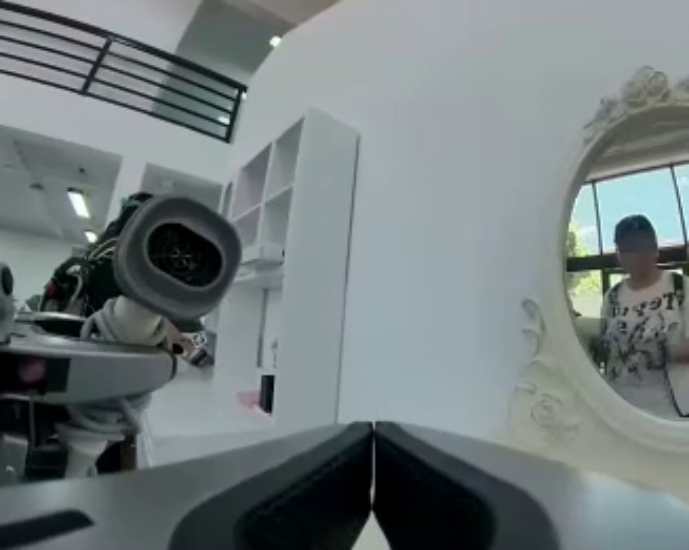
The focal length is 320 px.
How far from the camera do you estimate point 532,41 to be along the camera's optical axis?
678 mm

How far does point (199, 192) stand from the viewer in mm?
3192

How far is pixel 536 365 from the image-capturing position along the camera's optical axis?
22.34 inches

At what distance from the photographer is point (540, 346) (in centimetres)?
56.7

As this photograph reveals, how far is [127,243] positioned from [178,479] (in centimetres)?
11.9

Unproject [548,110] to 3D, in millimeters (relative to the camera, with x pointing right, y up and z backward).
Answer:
(496, 403, -631)

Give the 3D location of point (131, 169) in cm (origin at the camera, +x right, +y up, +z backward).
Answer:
(-195.3, 93.8, -255.3)

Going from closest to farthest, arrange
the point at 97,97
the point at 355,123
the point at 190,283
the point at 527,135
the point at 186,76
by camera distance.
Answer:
the point at 190,283
the point at 527,135
the point at 355,123
the point at 97,97
the point at 186,76

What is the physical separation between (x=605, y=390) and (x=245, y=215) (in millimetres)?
1518

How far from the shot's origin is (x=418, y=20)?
1.105 meters

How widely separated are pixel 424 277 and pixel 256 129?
7.544 feet

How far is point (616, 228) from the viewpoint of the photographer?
507 mm

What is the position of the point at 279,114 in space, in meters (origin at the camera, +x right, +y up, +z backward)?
(-0.492, 1.166, -2.160)

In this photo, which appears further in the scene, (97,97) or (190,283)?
(97,97)

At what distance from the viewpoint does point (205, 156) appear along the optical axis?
3004 millimetres

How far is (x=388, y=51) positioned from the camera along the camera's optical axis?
48.17 inches

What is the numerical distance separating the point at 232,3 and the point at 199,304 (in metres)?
5.239

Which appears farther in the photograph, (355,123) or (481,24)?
(355,123)

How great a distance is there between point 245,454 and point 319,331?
3.380ft

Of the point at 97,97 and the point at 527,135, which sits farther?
the point at 97,97

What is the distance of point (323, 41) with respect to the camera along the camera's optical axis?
185.5 centimetres

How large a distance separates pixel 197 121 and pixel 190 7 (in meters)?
1.736

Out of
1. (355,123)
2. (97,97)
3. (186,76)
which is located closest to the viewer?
(355,123)
